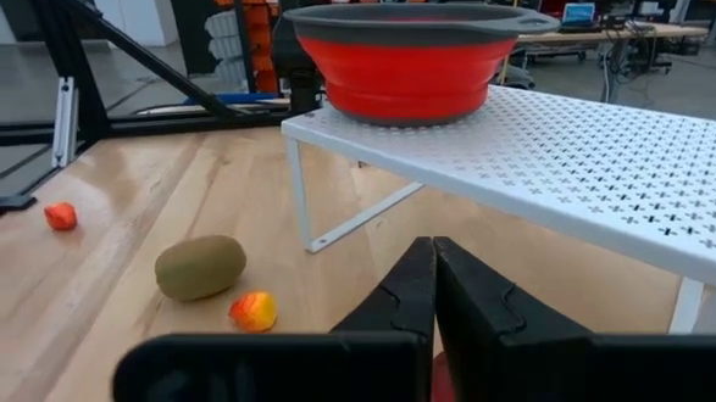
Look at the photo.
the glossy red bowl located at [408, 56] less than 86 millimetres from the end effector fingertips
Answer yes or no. no
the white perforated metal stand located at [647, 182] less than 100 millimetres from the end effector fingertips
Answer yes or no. no
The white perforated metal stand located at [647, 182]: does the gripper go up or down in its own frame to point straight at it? down
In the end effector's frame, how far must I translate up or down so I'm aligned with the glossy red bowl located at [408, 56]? 44 millimetres up
